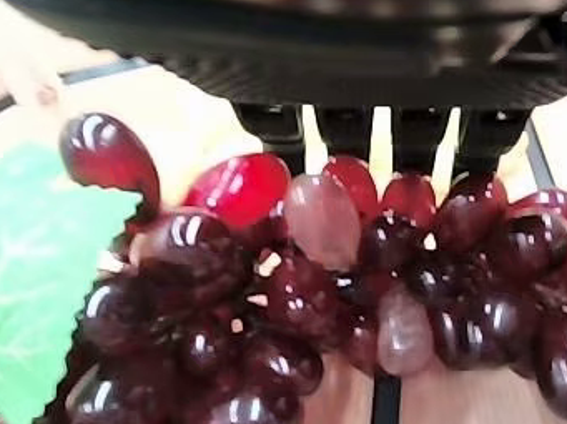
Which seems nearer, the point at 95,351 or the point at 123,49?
the point at 123,49

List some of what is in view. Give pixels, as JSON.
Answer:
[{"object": "berries", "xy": [301, 290]}]

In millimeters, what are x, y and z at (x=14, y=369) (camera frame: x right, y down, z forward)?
(-50, 30, 103)

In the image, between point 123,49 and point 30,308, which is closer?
point 123,49

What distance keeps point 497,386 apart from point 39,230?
0.113 meters

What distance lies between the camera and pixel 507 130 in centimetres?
10.8

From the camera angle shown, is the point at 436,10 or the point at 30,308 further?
the point at 30,308

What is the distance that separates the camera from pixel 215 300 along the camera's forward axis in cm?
12.2

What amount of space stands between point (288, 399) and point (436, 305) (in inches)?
1.75

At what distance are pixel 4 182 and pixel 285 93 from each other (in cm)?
7.9

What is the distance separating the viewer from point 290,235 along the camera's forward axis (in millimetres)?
128

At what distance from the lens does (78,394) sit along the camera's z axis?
0.104 m

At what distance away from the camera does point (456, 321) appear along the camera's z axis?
12.0 centimetres

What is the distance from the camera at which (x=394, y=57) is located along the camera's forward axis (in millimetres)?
60

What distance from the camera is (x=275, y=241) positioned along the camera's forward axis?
13.1 centimetres

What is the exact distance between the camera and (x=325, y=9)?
0.053 metres

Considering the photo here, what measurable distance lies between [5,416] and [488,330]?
0.102m

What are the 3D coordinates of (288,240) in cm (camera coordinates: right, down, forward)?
(0.2, 0.7, 13.0)
